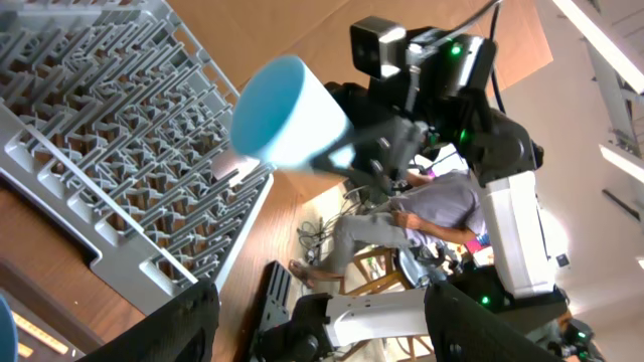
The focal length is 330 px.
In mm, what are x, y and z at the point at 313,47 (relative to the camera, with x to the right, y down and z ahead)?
(-27, -340, 830)

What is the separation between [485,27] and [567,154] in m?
3.364

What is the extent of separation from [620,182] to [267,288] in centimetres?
425.5

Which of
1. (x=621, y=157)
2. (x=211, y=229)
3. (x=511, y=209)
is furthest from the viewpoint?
(x=621, y=157)

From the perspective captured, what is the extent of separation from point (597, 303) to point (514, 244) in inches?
198.72

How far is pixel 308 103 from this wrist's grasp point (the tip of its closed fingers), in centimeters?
15.0

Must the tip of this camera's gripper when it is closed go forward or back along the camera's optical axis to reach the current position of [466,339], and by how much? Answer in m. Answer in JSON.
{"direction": "back", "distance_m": 0.022}

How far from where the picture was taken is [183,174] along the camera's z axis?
2.047 ft

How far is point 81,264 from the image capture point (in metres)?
0.405

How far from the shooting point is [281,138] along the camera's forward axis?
218 millimetres

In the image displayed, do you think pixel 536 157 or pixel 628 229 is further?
pixel 628 229

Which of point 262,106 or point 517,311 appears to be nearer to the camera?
point 262,106

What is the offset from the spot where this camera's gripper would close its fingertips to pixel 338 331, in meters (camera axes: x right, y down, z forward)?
(0.023, 0.199, 0.408)

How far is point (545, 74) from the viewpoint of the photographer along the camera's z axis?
3.100m

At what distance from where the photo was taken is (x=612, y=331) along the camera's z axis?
4145mm

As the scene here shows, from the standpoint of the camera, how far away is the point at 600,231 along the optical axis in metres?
3.657

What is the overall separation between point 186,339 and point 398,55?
0.835 ft

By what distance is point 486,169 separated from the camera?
34.7 cm

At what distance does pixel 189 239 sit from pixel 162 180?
16.2cm

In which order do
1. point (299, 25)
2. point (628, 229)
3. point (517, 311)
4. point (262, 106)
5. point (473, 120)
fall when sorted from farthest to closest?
point (628, 229) > point (299, 25) > point (517, 311) > point (473, 120) > point (262, 106)

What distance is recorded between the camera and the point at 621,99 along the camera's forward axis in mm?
2896

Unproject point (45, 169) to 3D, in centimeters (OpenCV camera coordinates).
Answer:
(-30.6, -1.3, 35.4)

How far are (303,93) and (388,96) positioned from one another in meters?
0.114

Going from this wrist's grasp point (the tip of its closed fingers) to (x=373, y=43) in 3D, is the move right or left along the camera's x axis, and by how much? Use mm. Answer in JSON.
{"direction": "right", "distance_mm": 41}

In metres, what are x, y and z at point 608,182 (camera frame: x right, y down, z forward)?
(3.018, 0.013, 3.431)

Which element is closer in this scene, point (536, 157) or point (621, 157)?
point (536, 157)

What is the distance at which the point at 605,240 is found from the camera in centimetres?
369.5
